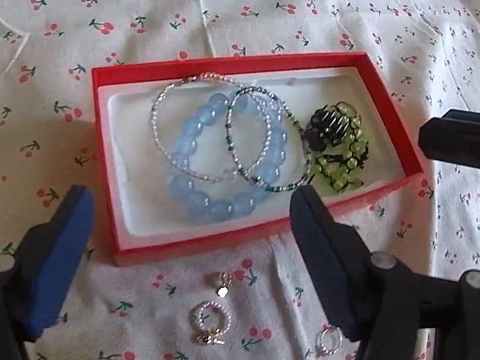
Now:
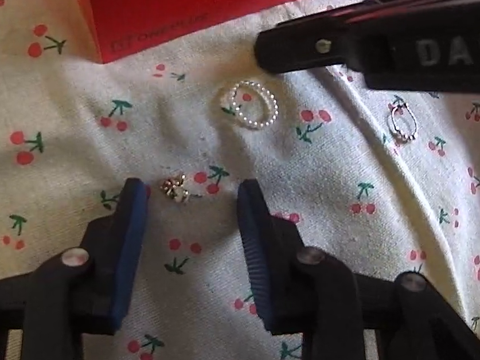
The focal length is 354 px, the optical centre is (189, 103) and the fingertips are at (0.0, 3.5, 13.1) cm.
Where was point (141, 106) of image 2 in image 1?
[139, 308]
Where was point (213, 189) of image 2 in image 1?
out of view
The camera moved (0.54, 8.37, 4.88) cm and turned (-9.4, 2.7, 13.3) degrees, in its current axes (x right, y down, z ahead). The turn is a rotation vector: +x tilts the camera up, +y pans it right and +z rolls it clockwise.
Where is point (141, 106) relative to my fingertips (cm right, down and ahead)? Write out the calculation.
Match in image 1: (139, 308)
Lens distortion: too large to triangulate
Depth by eye ≈ 12.9 cm
Right of the camera = (x − centre x) × depth / focal length = (141 − 189) × 12.9 / 354 = -1.7 cm
Down from the camera = (y − centre y) × depth / focal length = (106 − 103) × 12.9 / 354 = 0.1 cm
Offset = (right, down, depth) − fingertips = (-1.7, 0.1, 12.9) − (0.0, 3.5, 13.1) = (-1.7, -3.4, -0.2) cm
Between the fingers? no
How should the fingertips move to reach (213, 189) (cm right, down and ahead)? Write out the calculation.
Match in image 1: out of view, so can't triangulate
Depth by eye ≈ 12.1 cm
Right of the camera = (x − centre x) × depth / focal length = (213 − 189) × 12.1 / 354 = 0.8 cm
Down from the camera = (y − centre y) × depth / focal length = (189 − 103) × 12.1 / 354 = 2.9 cm
Offset = (right, down, depth) − fingertips = (0.8, 2.9, 12.1) − (0.0, 3.5, 13.1) = (0.8, -0.6, -1.0) cm
Between the fingers? yes
